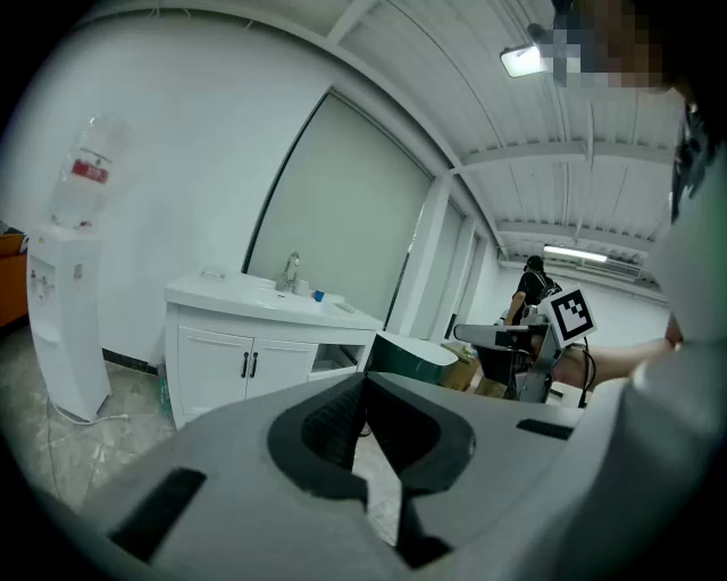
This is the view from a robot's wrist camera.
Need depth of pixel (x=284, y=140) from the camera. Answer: Roughly 851 mm
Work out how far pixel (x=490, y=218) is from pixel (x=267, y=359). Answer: Roughly 3691 mm
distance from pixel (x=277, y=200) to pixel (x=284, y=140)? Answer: Roughly 415 mm
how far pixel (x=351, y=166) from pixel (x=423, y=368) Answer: Roughly 1768 mm
